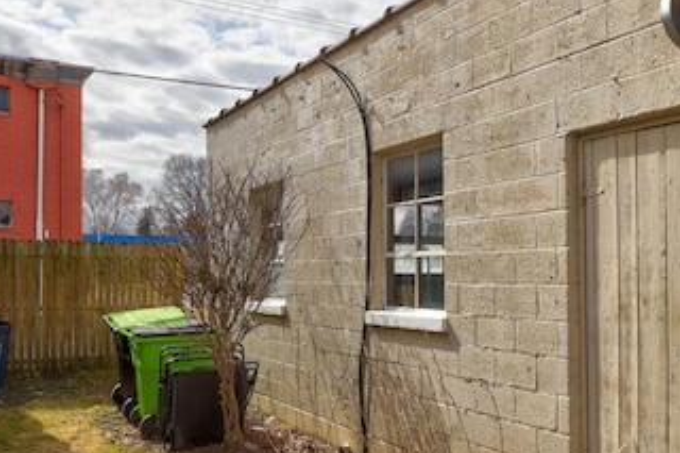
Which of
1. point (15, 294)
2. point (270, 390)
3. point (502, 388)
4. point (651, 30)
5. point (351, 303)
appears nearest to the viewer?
point (651, 30)

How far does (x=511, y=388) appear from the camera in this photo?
4.83 meters

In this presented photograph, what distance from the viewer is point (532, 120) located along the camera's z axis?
4.69 metres

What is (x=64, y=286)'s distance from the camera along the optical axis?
12.4 metres

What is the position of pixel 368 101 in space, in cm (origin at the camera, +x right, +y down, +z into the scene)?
(26, -108, 669)

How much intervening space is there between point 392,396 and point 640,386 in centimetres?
252

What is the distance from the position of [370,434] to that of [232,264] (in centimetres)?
211

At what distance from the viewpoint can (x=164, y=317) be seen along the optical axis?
8.87 metres

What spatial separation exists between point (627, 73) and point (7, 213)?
2115 centimetres

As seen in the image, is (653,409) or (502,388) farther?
(502,388)

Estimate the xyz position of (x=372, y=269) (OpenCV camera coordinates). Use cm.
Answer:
(30, 36, 658)

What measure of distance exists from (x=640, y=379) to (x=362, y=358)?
3.00 metres

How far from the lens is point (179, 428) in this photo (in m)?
7.33

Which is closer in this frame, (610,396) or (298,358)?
(610,396)

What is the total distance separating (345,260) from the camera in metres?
6.99

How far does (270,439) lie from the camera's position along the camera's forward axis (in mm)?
7483

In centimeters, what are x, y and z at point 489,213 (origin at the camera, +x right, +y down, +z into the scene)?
(101, -8, 507)

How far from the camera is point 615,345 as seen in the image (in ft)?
13.6

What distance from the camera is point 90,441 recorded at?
809 centimetres

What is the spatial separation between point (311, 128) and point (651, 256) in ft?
14.6

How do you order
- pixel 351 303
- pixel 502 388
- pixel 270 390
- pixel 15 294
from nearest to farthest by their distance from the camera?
pixel 502 388 < pixel 351 303 < pixel 270 390 < pixel 15 294

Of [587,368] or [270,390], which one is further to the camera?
[270,390]

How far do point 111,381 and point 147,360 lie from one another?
13.3 ft
